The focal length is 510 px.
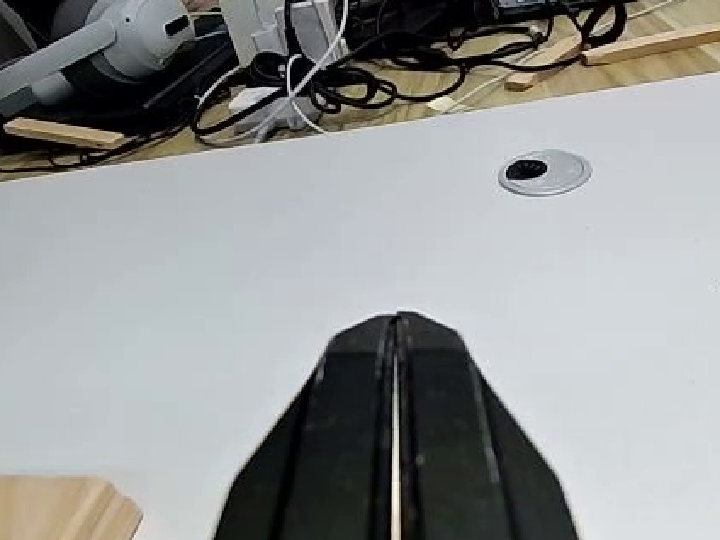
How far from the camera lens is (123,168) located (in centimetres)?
48.5

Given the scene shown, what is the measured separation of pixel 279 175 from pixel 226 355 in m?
0.189

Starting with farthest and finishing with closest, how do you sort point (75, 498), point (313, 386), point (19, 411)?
1. point (19, 411)
2. point (75, 498)
3. point (313, 386)

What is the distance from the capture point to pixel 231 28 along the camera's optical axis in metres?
0.583

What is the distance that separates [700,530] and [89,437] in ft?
0.771

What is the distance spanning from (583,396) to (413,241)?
0.134m

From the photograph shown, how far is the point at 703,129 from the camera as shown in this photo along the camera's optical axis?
315mm

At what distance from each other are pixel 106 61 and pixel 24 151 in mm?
139

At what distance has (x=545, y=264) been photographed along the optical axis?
0.251 m

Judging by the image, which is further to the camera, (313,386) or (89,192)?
(89,192)

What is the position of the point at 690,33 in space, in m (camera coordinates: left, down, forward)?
(-0.295, -0.212, 0.451)

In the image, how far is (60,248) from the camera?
15.06 inches

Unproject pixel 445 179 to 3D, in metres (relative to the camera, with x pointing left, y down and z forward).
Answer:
(-0.057, -0.060, 0.341)

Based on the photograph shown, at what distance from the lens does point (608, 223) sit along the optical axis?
10.38 inches

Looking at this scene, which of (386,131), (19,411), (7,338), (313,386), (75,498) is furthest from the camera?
(386,131)

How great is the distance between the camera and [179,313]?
0.948ft

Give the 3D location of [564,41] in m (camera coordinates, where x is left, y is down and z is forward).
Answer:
(-0.203, -0.226, 0.508)

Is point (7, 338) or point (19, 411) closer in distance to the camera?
point (19, 411)

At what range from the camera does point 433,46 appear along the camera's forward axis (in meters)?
0.617

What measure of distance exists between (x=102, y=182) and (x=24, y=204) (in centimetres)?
6.8

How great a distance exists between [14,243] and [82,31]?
303 millimetres

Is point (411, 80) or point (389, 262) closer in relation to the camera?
point (389, 262)

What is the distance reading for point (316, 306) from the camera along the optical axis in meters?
0.266
